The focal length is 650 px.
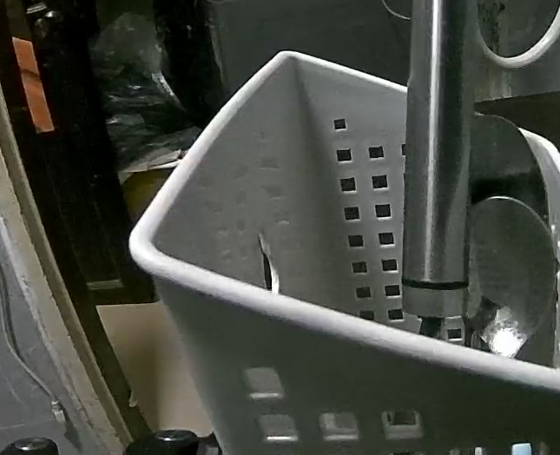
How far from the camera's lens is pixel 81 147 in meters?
1.674

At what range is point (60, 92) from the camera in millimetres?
1611

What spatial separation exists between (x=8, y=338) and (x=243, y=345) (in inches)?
39.53

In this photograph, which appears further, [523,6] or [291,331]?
[523,6]

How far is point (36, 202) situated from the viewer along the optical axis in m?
0.986

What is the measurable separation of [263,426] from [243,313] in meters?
0.024

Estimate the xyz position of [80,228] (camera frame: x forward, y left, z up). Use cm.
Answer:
(178.7, 57.1, 0.0)

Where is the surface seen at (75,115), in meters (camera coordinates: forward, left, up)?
(1.641, 0.547, 0.288)

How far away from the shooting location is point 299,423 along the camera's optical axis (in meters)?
0.107

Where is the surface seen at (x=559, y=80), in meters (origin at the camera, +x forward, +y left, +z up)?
(0.891, -0.409, 0.226)

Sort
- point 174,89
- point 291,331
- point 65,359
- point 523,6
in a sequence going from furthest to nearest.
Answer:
point 174,89, point 65,359, point 523,6, point 291,331

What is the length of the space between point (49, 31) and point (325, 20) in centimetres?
75.9

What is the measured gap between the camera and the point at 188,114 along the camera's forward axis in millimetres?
1799

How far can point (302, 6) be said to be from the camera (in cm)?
118.5

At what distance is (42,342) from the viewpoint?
1.005 meters

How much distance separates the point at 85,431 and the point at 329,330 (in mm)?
1110

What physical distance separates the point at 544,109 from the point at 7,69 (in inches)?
30.35

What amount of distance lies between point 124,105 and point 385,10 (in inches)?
33.41

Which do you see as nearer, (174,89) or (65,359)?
(65,359)

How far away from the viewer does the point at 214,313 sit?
3.87 inches

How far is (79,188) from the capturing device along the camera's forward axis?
1726 millimetres

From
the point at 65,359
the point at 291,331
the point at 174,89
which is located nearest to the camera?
the point at 291,331
